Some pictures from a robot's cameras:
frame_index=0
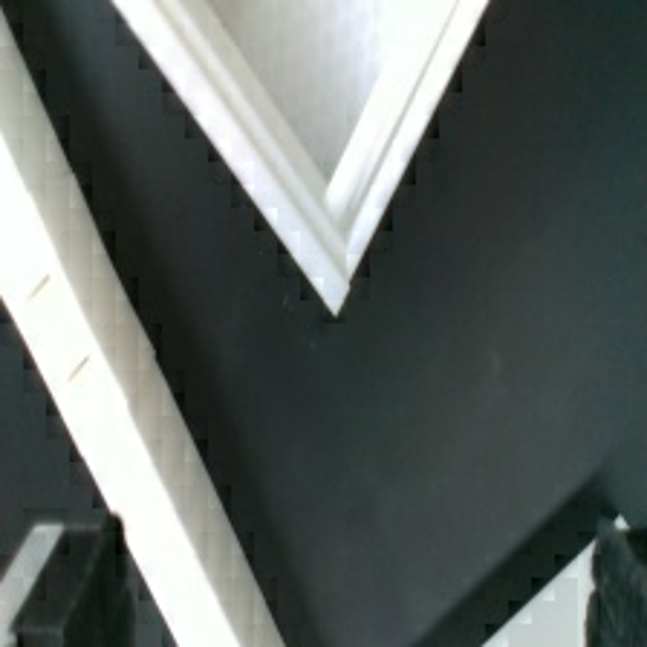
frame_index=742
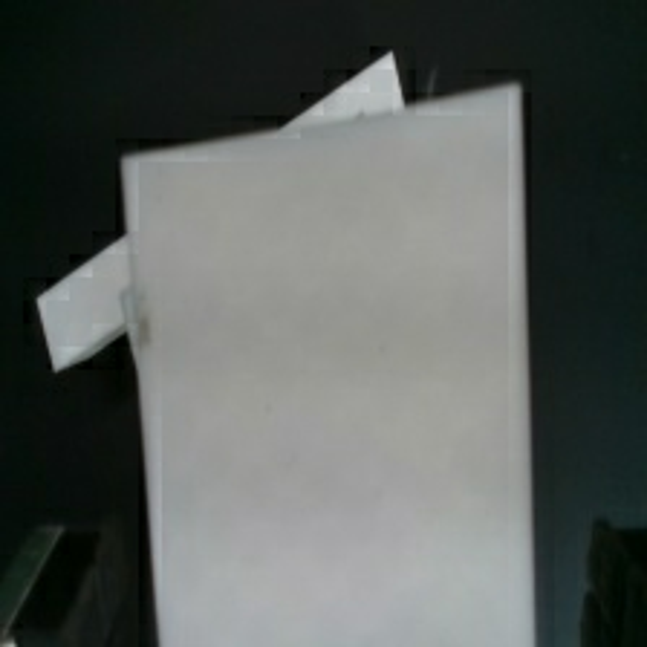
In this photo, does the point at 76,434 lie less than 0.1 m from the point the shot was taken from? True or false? False
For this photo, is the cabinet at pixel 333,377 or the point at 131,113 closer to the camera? The cabinet at pixel 333,377, by the look of it.
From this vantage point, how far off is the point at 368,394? Around 0.067 m.
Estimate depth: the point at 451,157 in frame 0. 0.182 m.
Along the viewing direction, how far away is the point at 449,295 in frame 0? It's about 0.192 m away.
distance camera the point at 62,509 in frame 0 0.200 m or so.
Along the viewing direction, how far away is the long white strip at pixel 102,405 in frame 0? Around 0.161 m.
